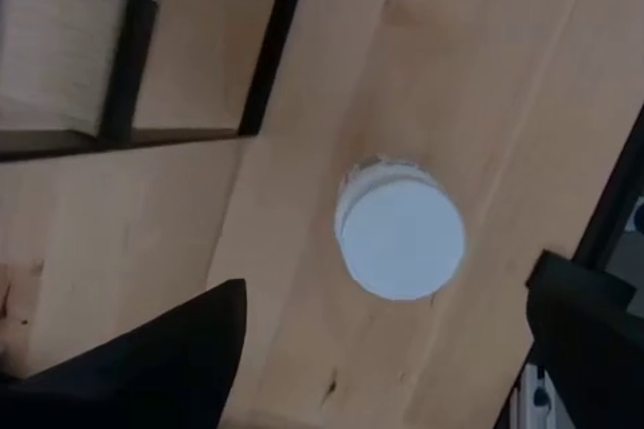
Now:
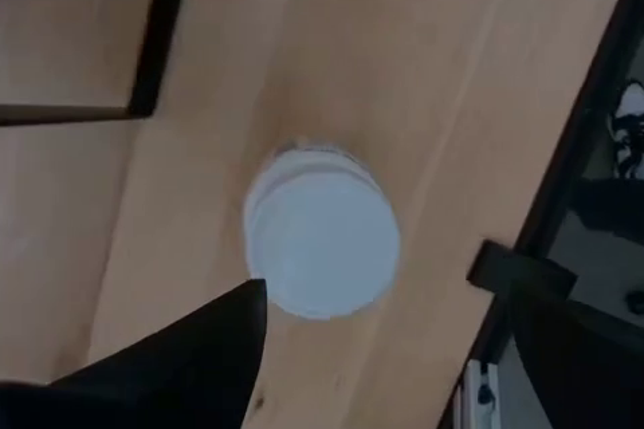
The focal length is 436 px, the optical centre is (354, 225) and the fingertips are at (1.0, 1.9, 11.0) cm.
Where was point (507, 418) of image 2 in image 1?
[564, 424]
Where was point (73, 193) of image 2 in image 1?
[190, 198]
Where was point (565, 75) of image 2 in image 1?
[626, 96]
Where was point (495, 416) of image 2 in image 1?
[551, 419]
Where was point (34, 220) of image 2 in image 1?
[158, 221]
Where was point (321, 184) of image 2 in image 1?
[402, 189]
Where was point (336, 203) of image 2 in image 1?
[413, 205]
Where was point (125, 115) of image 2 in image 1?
[235, 136]
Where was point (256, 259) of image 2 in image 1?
[348, 256]
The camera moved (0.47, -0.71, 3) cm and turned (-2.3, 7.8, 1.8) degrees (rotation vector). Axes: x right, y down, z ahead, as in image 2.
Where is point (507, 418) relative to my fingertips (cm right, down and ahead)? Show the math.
In image 1: (564, 424)
Lens distortion: small
Corrected for the turn = (564, 424) rotated by (2.3, -7.8, -1.8) degrees = (498, 388)
Parallax in y = 388 - 418 = -30 px
Pixels from centre = 388 - 225 = 163 px
Depth = (focal length * move down - pixels from centre * move ahead) / parallax = (436 * (-0.71) - 163 * 3) / (-30) = (-309.56 - 489) / (-30) = -798.56 / (-30) = 26.6 cm
Right of the camera ≈ 9.5 cm
Down from the camera ≈ 11.9 cm
Offset = (right, down, depth) - fingertips = (9.5, 11.9, 26.6) - (1.0, 1.9, 11.0) = (8.5, 10.0, 15.6) cm
Between the fingers? no
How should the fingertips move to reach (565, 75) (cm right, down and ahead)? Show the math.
In image 1: (626, 96)
Lens distortion: small
Corrected for the turn = (626, 96) rotated by (2.3, -7.8, -1.8) degrees = (548, 79)
Parallax in x = 548 - 565 = -17 px
Pixels from centre = 548 - 354 = 194 px
Depth = (focal length * move right - pixels from centre * move ahead) / parallax = (436 * 0.47 - 194 * 3) / (-17) = (204.92 - 582) / (-17) = -377.08 / (-17) = 22.2 cm
Right of the camera ≈ 10.9 cm
Down from the camera ≈ -7.7 cm
Offset = (right, down, depth) - fingertips = (10.9, -7.7, 22.2) - (1.0, 1.9, 11.0) = (9.9, -9.6, 11.2) cm
Between the fingers? no
